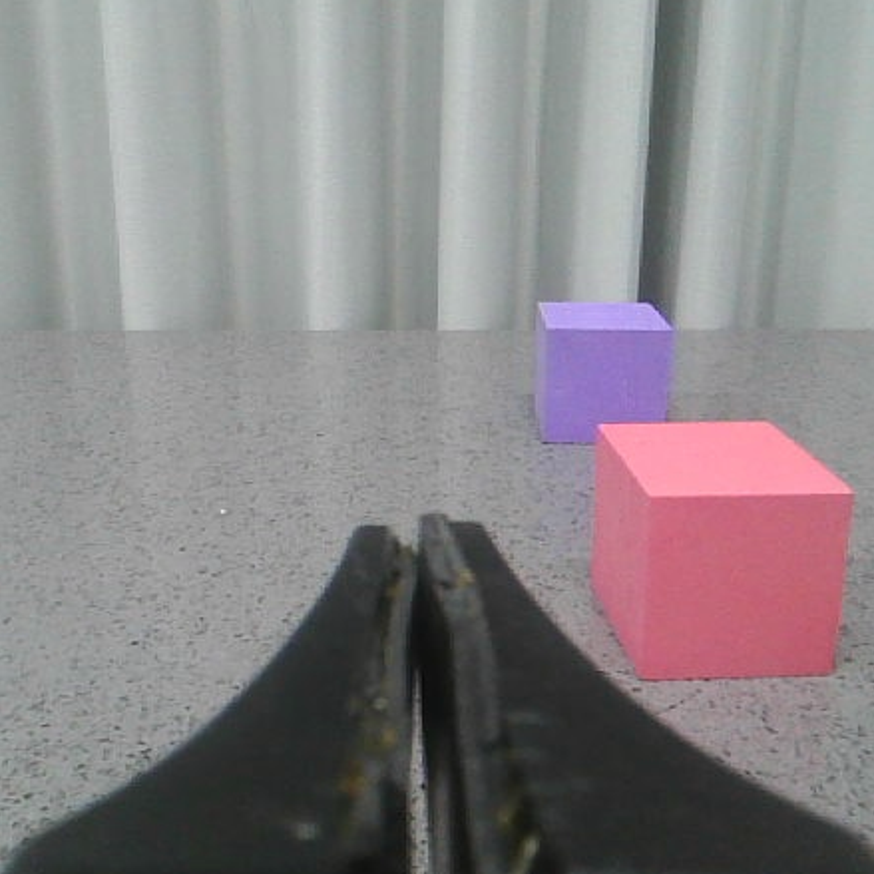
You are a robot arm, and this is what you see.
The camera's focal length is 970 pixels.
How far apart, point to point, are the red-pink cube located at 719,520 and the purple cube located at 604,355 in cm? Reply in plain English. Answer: That's roughly 19.9 cm.
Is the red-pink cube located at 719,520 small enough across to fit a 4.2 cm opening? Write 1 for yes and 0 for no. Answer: 0
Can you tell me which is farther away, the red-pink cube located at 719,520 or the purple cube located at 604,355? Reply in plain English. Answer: The more distant is the purple cube.
